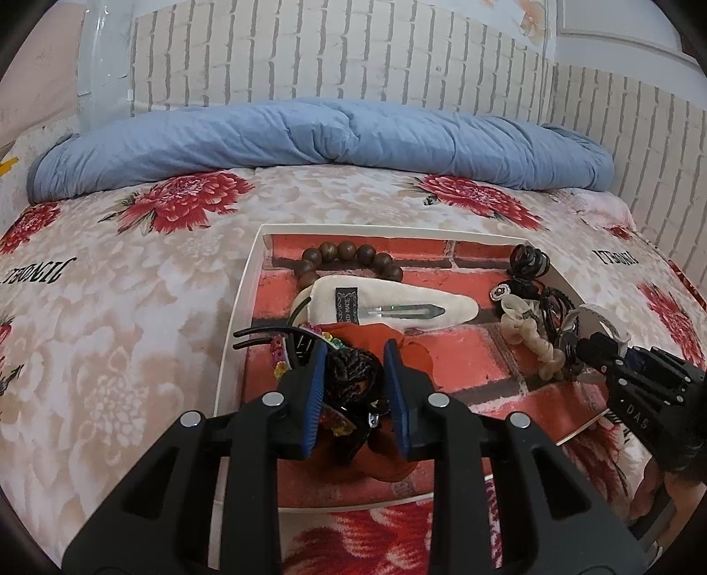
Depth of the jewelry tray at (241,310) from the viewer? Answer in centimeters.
17.8 cm from the camera.
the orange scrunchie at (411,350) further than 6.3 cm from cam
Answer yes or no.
yes
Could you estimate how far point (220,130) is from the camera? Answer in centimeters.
Around 46.8 cm.
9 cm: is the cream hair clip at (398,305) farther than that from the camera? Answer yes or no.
yes
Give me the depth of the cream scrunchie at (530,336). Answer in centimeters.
Looks like 18.6 cm.
